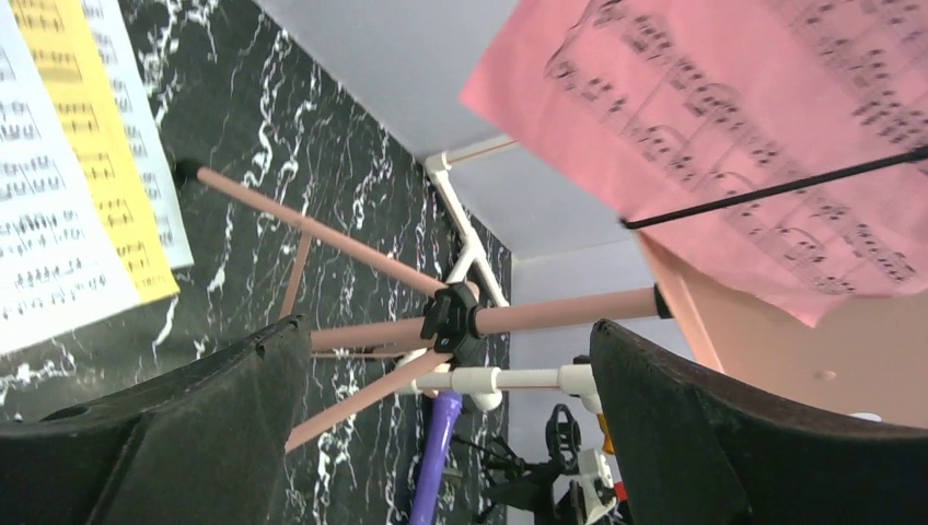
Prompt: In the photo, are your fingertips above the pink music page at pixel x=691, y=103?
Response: No.

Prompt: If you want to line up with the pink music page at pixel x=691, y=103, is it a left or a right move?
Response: Right.

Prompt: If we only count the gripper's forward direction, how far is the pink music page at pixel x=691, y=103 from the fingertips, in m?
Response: 0.057 meters.

